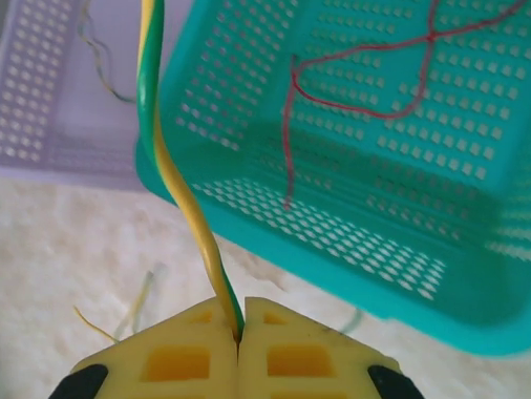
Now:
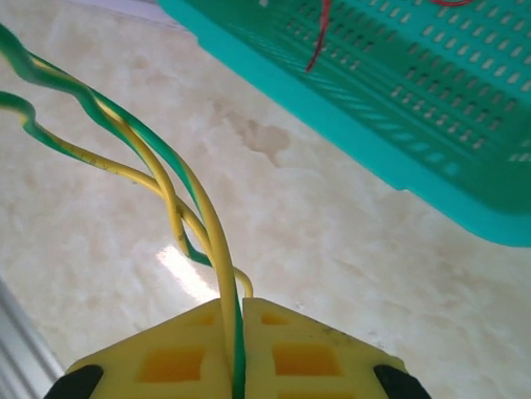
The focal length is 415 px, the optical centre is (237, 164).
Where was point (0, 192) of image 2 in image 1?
[34, 364]
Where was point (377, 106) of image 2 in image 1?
[356, 218]
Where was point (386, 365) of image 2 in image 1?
on the gripper
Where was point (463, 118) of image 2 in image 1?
[434, 212]
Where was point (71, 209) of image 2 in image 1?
hidden
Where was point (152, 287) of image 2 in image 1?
out of view
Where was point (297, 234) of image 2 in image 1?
hidden
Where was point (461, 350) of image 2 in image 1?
out of view
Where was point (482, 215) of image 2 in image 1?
[463, 331]
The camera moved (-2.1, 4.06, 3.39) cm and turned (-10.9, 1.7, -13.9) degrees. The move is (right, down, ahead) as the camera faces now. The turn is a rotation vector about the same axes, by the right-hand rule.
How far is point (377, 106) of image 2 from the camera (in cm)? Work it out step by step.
Match in image 1: (356, 218)
Lens distortion: small
With the camera's turn undone = (356, 218) rotated by (10.9, -1.7, 13.9) degrees = (335, 164)
Parallax in y = 164 - 106 = 58 px
Pixels from centre = 164 - 164 = 0 px
Depth = (focal length * move down - pixels from centre * move ahead) / parallax = (415 * 4.06 - 0 * 3.39) / 58 = (1684.9 - 0) / 58 = 1684.9 / 58 = 29.1 cm
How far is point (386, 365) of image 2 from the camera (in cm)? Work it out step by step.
Match in image 1: it moves with the camera, so can't triangulate
Depth by eye: about 6.3 cm
